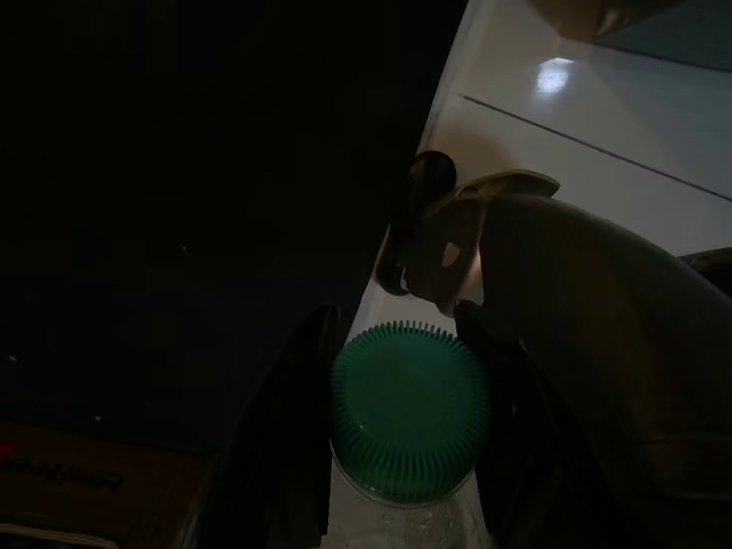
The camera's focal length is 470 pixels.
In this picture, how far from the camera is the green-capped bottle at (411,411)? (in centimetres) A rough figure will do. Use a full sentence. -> In this image, the depth of the green-capped bottle at (411,411) is roughly 8 centimeters.
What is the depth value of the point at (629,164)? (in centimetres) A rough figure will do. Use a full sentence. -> The estimated depth of the point at (629,164) from the camera is 60 centimeters.
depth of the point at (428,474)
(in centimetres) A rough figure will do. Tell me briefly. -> The point at (428,474) sits 8 centimeters from the camera.
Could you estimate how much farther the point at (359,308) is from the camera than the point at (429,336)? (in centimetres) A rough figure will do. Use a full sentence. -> The point at (359,308) sits deeper in the scene than the point at (429,336), by 48 centimeters.
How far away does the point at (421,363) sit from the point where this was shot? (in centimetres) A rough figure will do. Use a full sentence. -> The camera sees the point at (421,363) at a depth of 9 centimeters.
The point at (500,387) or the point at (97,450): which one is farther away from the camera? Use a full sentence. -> Of the two, the point at (500,387) and the point at (97,450), the farther is the point at (97,450).
